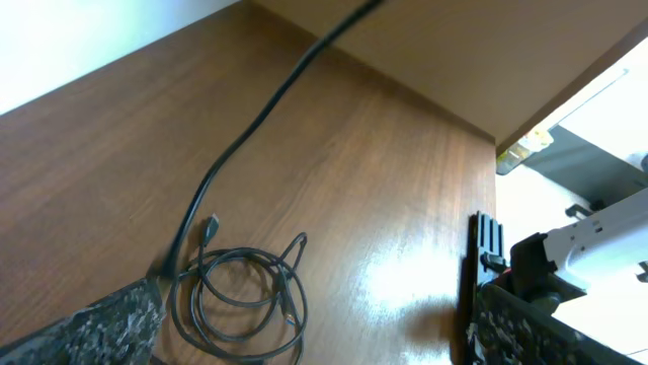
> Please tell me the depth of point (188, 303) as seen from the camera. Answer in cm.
About 39.8 cm from the camera.
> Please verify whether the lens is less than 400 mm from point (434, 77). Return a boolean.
false
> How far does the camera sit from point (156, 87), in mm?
597 mm.
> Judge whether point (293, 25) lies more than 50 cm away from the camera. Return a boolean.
true
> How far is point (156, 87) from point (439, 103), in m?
I'd say 0.726 m.
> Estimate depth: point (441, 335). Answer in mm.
Roughly 491 mm.
